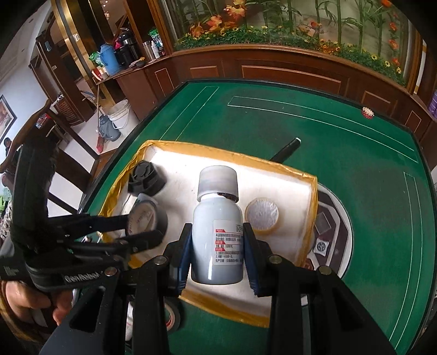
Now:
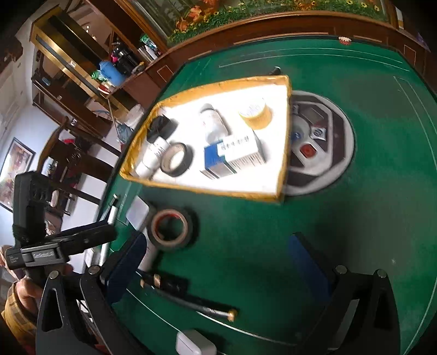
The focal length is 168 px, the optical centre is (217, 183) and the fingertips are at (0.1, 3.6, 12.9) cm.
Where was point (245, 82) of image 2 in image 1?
[264, 164]
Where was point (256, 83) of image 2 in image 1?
[277, 170]
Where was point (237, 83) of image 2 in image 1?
[254, 162]
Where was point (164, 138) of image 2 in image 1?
[148, 194]
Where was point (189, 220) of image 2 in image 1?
[176, 310]
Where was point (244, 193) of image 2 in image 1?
[241, 316]
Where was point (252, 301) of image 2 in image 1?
out of view
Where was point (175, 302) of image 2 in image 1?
out of view
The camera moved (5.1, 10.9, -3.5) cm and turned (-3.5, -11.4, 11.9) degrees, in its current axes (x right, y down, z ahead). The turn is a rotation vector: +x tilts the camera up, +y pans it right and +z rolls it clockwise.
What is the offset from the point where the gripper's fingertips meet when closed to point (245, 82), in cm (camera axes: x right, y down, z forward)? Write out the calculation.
In image 1: (264, 164)
Lens distortion: too large to triangulate
Depth by eye ≈ 23.1 cm
Right of the camera ≈ 4.4 cm
Down from the camera ≈ -16.2 cm
From the fingertips = (right, down, depth) − fingertips = (4.4, -16.2, 23.1) − (0.1, 3.6, 12.9) = (4.3, -19.8, 10.2) cm
Between the fingers? no
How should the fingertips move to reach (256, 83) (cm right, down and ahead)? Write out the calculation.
In image 1: (277, 170)
Lens distortion: too large to triangulate
Depth by eye ≈ 22.5 cm
Right of the camera ≈ 6.1 cm
Down from the camera ≈ -15.8 cm
From the fingertips = (right, down, depth) − fingertips = (6.1, -15.8, 22.5) − (0.1, 3.6, 12.9) = (6.0, -19.4, 9.6) cm
Between the fingers? no
